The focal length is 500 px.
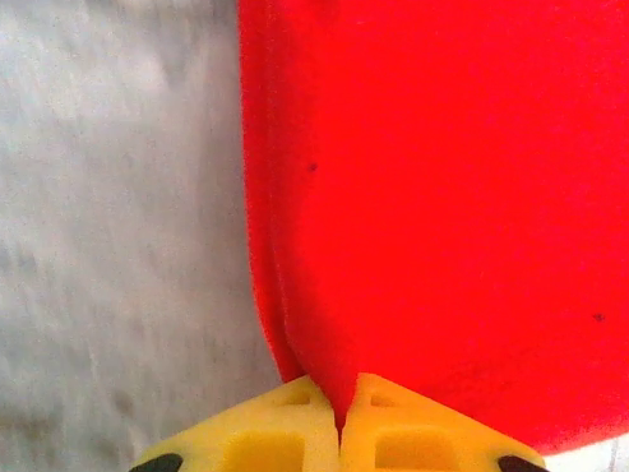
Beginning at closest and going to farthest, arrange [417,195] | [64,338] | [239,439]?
[239,439] → [64,338] → [417,195]

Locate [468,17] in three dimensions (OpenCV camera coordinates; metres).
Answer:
(0.036, -0.051, 0.113)

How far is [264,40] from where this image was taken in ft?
0.323

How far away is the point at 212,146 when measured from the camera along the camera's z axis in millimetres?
99

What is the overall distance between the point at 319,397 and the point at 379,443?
0.046ft

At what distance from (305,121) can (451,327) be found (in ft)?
0.193

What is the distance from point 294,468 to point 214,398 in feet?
0.121

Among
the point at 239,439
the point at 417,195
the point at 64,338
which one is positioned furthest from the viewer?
the point at 417,195

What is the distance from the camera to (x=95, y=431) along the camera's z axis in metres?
0.096

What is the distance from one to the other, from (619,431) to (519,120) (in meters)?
0.095

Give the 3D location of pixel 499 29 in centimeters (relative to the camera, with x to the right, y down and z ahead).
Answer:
(4.4, -4.9, 11.5)

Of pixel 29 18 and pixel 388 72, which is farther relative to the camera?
pixel 388 72

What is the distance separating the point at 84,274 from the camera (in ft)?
0.302

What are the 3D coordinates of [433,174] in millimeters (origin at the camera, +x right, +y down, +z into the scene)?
(27, -14, 114)

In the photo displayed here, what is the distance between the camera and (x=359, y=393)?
0.082m

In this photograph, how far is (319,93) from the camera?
10.4cm

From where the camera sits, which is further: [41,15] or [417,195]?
[417,195]

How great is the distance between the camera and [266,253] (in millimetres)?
102

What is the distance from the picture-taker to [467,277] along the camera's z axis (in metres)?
0.119

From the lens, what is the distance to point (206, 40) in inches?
3.78

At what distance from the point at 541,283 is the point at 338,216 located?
0.191ft
